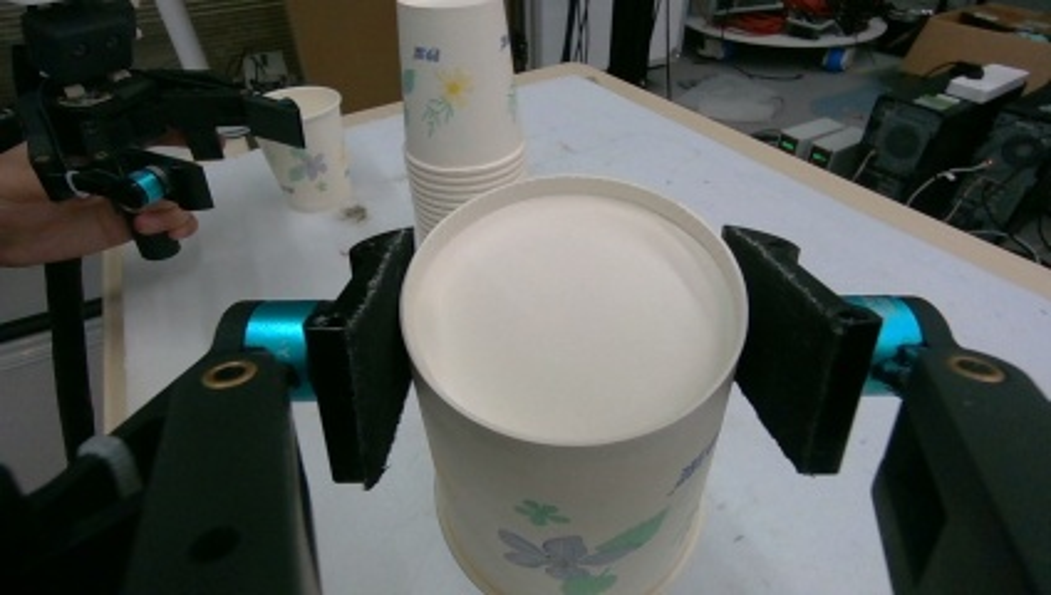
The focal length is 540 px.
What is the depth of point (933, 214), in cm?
144.6
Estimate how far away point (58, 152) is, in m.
0.249
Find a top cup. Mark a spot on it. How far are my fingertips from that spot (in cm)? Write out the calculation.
Where the fingertips would meet: pixel (568, 328), depth ≈ 11.2 cm
Top cup: pixel (454, 40), depth ≈ 25.5 cm
Forward = object depth - fingertip depth = 25.5 - 11.2 = 14.3 cm
Right of the fingertips ≈ -4.2 cm
Down from the fingertips ≈ -12.8 cm
Distance = sqrt(forward^2 + right^2 + down^2) = sqrt(14.3^2 + (-4.2)^2 + (-12.8)^2) = 19.6 cm
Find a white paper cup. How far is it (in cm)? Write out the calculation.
Pixel: (311, 169)
Edges: (265, 154), (344, 144)
Size in pixels = sqrt((344 - 265)^2 + (154 - 144)^2) = 80 px
Actual size ≈ 5.9 cm
Depth = focal length * actual size / size in pixels = 540 * 5.9 / 80 = 39.8 cm
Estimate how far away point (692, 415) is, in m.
0.077
